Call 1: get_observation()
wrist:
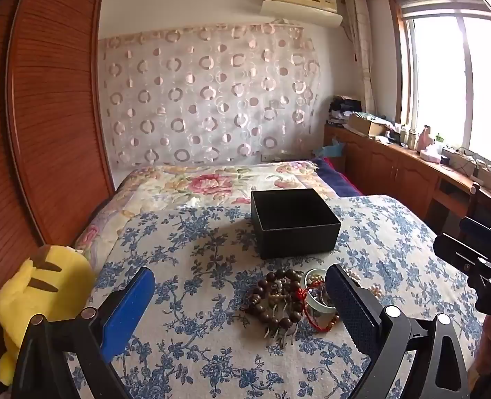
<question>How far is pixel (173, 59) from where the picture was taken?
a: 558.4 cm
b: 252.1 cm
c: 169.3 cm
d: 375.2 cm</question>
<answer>c</answer>
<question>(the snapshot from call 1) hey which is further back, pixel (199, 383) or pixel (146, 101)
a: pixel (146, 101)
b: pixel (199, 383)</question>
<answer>a</answer>
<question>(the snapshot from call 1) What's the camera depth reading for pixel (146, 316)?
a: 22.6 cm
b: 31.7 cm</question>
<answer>a</answer>
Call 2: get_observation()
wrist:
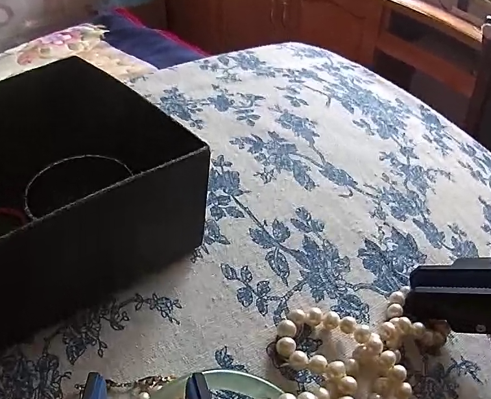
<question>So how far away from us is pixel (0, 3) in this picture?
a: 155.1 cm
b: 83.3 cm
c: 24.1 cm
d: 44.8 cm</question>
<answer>a</answer>
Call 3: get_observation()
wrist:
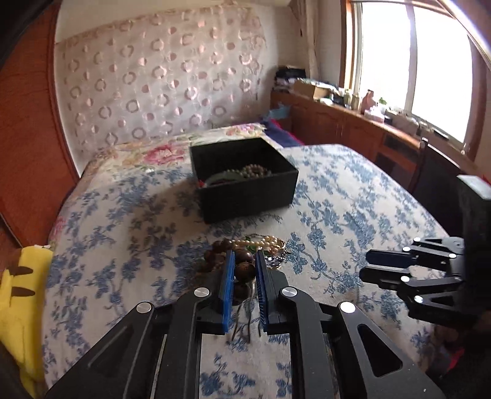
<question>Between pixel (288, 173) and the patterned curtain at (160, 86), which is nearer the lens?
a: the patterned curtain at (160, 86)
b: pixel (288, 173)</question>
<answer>b</answer>
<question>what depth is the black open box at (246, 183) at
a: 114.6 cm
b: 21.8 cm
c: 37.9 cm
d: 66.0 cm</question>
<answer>b</answer>
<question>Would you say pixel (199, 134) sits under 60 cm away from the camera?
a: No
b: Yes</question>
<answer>a</answer>
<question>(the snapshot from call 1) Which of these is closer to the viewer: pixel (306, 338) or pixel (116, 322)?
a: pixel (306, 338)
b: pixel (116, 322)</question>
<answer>b</answer>
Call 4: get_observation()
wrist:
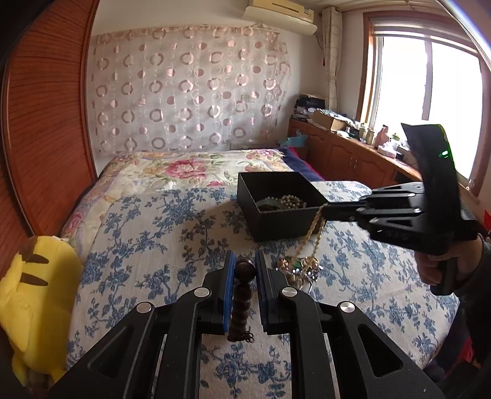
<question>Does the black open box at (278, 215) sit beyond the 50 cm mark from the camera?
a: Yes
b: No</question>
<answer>b</answer>
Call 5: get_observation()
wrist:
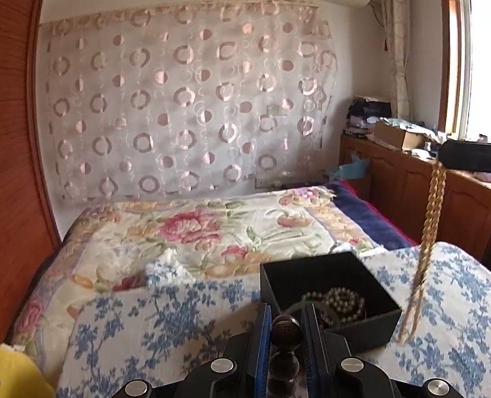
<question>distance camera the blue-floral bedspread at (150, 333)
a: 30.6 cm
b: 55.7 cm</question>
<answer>a</answer>
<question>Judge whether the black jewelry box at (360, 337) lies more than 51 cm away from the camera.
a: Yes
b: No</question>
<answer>b</answer>
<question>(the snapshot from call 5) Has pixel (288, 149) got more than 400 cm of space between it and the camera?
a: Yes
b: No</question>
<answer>b</answer>
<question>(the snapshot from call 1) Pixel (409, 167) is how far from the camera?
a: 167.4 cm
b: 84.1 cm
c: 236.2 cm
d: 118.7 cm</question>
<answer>d</answer>
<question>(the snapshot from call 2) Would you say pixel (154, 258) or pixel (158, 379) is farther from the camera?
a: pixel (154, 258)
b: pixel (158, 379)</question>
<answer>a</answer>
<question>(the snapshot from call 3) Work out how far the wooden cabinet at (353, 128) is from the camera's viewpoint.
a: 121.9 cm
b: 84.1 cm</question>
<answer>a</answer>
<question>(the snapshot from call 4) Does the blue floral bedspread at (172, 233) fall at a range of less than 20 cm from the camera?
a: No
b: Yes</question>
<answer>a</answer>
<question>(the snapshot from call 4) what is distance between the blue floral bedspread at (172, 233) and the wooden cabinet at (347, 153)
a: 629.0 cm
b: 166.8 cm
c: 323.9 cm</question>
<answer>b</answer>
